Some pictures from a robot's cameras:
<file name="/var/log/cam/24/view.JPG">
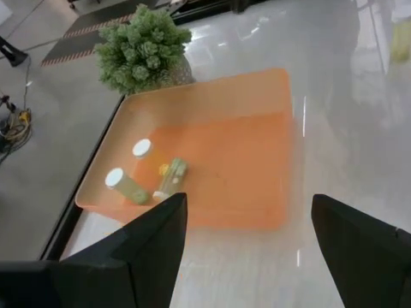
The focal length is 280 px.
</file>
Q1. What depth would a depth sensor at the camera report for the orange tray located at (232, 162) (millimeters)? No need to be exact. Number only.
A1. 359

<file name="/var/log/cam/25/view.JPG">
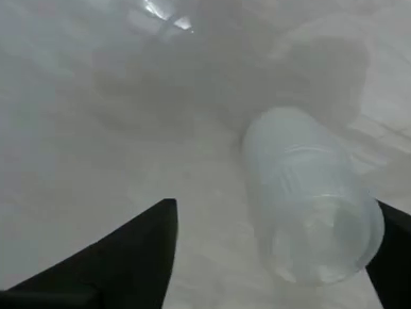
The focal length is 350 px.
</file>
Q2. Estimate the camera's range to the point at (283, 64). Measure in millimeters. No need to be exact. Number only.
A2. 119

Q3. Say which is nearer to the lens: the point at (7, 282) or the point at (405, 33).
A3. point at (405, 33)

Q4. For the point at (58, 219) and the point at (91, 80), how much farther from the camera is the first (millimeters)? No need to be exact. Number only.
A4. 29

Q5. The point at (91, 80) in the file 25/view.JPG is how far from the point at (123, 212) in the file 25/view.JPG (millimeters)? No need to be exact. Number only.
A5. 56

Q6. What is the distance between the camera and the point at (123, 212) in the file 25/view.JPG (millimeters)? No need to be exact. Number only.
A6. 153

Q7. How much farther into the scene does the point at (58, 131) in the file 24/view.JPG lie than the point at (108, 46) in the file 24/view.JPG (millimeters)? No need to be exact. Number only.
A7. 1958

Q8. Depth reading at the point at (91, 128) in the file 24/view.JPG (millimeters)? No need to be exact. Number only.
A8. 2171

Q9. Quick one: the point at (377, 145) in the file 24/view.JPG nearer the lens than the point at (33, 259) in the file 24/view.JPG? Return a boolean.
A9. True

